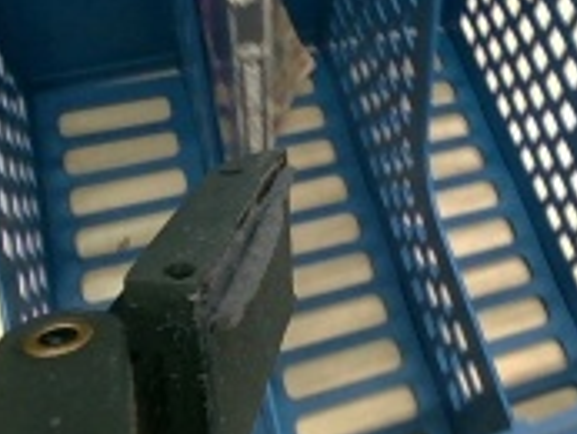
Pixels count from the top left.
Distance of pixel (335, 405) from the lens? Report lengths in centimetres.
About 35.6 cm.

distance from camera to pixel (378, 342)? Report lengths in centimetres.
About 36.9 cm.

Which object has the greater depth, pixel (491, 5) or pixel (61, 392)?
Pixel (491, 5).

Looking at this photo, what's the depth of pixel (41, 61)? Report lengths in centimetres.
About 40.8 cm.

